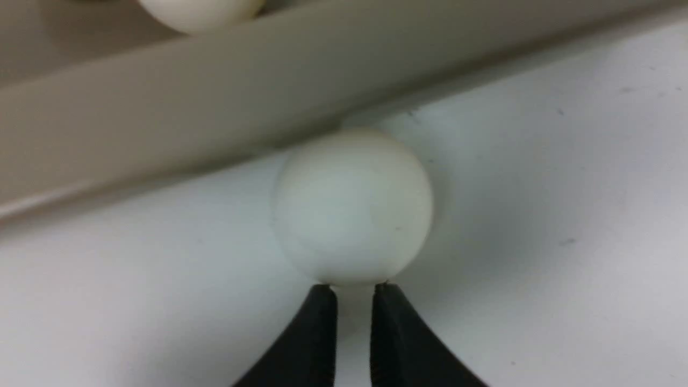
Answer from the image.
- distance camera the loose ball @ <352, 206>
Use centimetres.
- 13.9 centimetres
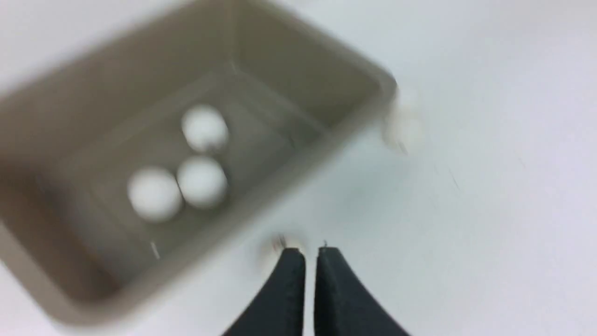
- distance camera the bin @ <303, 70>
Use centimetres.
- 40.4 centimetres
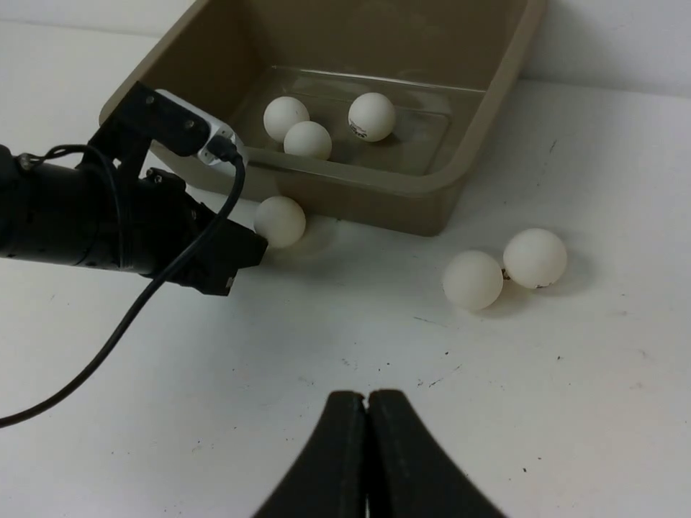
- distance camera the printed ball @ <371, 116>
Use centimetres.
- 53.7 centimetres
